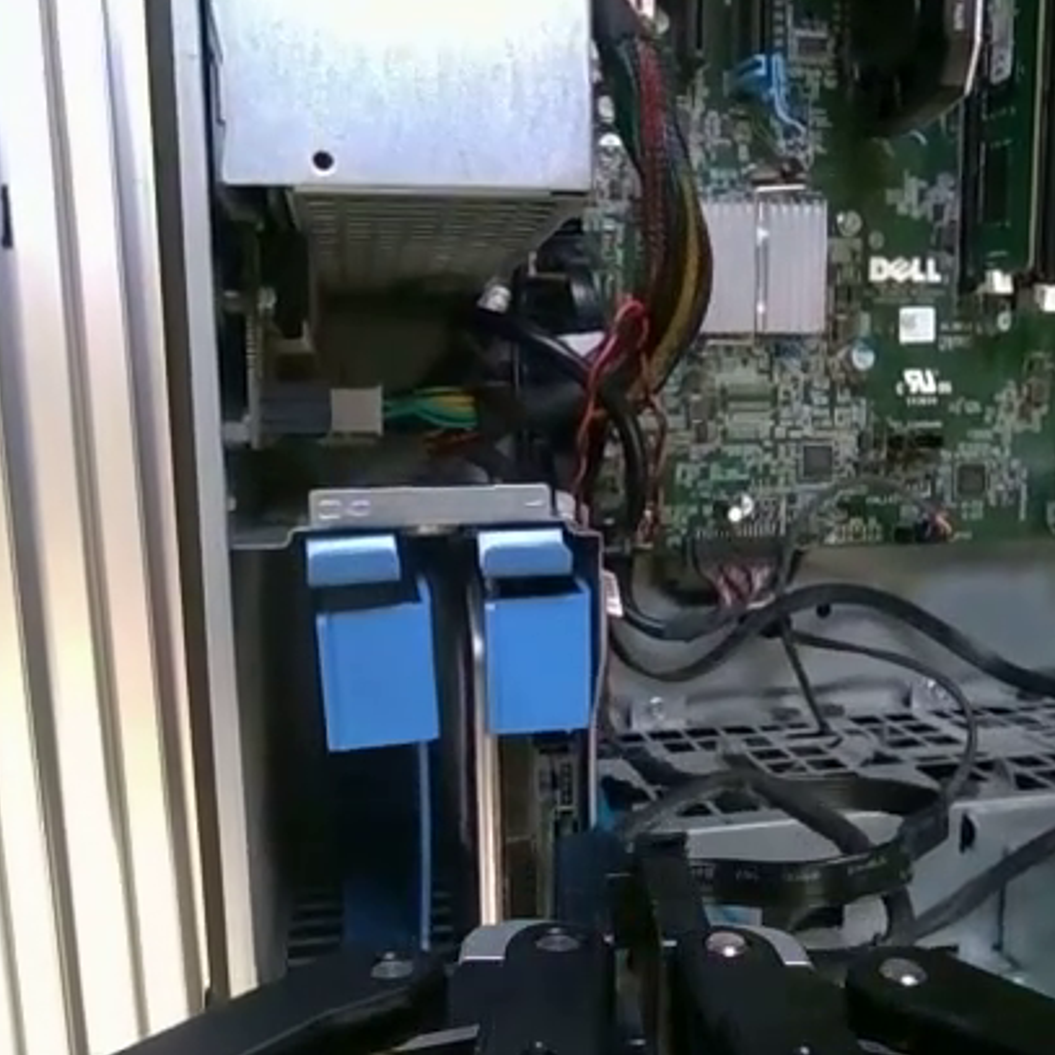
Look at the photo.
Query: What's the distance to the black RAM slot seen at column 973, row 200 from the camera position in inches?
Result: around 13.2 inches
